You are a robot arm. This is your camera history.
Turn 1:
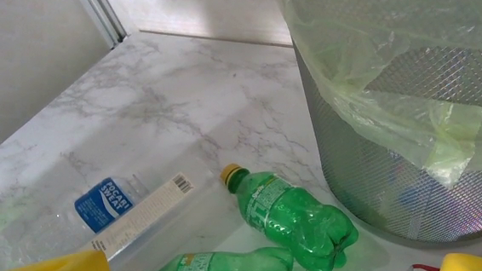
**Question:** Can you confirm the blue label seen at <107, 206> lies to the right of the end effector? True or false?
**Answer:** False

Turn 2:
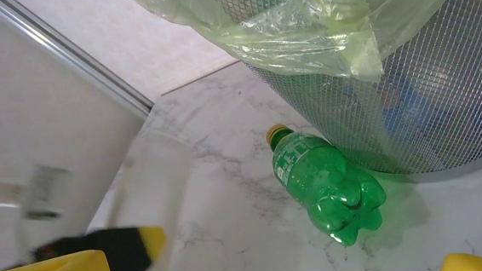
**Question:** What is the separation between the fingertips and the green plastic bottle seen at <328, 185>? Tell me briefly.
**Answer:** About 0.178 m from the green plastic bottle seen at <328, 185>.

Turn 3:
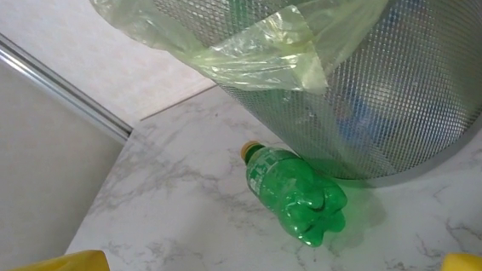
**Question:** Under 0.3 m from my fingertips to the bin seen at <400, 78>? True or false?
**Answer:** True

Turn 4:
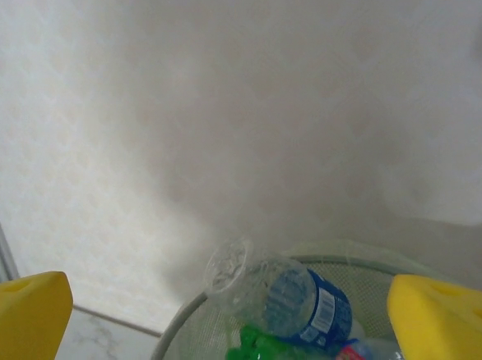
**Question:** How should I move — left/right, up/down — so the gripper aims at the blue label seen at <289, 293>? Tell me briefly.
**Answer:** Move 0.048 m to the right and 0.129 m down.

